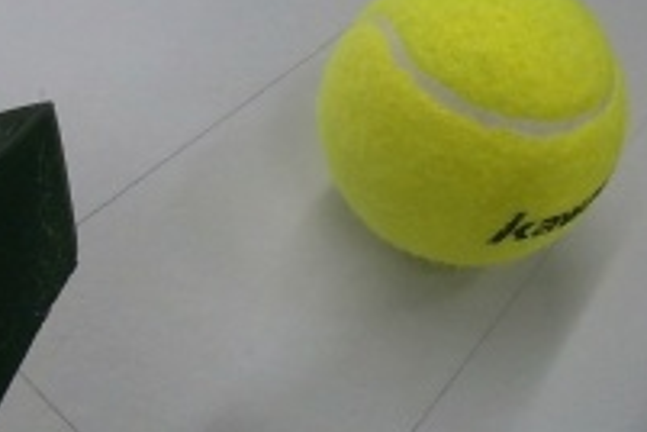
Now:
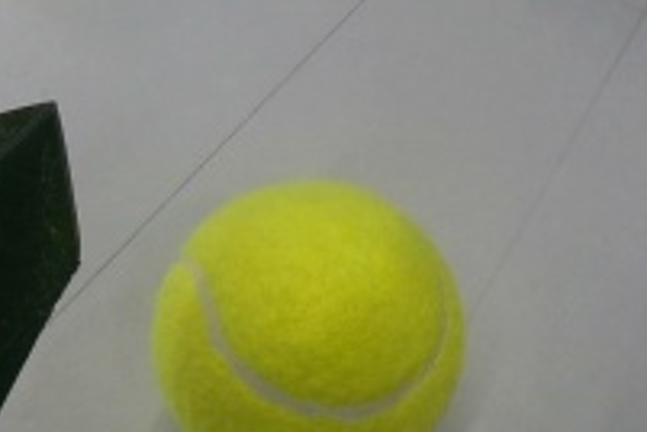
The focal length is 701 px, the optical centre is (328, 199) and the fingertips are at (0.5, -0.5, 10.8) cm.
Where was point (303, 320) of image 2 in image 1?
[489, 34]
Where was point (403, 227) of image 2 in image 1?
out of view
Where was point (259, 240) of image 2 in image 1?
out of view
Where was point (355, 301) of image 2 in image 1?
[538, 25]
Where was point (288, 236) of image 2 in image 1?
out of view
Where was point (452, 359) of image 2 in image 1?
[619, 118]
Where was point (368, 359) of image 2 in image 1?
[551, 75]
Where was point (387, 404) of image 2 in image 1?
[563, 129]
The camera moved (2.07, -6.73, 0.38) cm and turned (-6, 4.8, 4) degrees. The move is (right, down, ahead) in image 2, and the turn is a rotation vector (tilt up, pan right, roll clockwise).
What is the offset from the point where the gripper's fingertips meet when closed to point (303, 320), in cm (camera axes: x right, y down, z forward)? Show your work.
Match in image 1: (489, 34)
Lens distortion: small
With the camera's turn undone = (489, 34) rotated by (6, -4.8, -4) degrees = (418, -52)
Disparity in y = -52 - 320 = -372 px
Pixels from centre = -52 - 199 = -251 px
Depth = (focal length * move down - pixels from centre * move ahead) / disparity = (701 * (-6.73) - (-251) * 0.38) / (-372) = (-4717.73 - (-95.38)) / (-372) = -4622.35 / (-372) = 12.4 cm
Right of the camera = (x - centre x) * depth / focal length = (303 - 328) * 12.4 / 701 = -0.4 cm
Down from the camera = (y - centre y) * depth / focal length = (320 - 199) * 12.4 / 701 = 2.1 cm
Offset = (right, down, depth) - fingertips = (-0.4, 2.1, 12.4) - (0.5, -0.5, 10.8) = (-0.9, 2.6, 1.6) cm
Between the fingers? no
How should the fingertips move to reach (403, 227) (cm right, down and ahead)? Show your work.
Match in image 1: out of view, so can't triangulate
Depth ≈ 14.2 cm
Right of the camera = (x - centre x) * depth / focal length = (403 - 328) * 14.2 / 701 = 1.5 cm
Down from the camera = (y - centre y) * depth / focal length = (227 - 199) * 14.2 / 701 = 0.6 cm
Offset = (right, down, depth) - fingertips = (1.5, 0.6, 14.2) - (0.5, -0.5, 10.8) = (1.0, 1.1, 3.4) cm
Between the fingers? no
